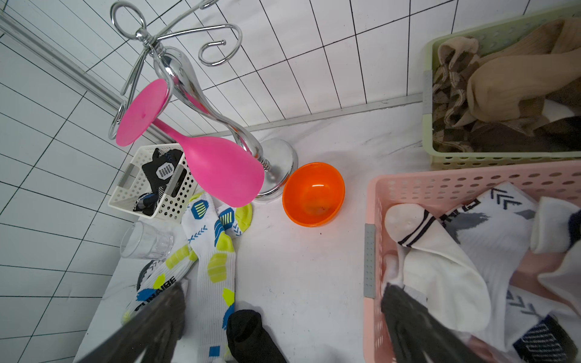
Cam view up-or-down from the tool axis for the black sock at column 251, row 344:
down
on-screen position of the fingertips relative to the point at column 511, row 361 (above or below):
above
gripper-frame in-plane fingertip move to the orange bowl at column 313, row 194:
0.057 metres right, 0.106 metres down
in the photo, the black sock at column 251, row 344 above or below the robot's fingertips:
below
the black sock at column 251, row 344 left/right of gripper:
left
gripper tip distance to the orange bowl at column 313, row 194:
0.298 metres
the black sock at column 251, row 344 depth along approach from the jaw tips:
0.116 metres
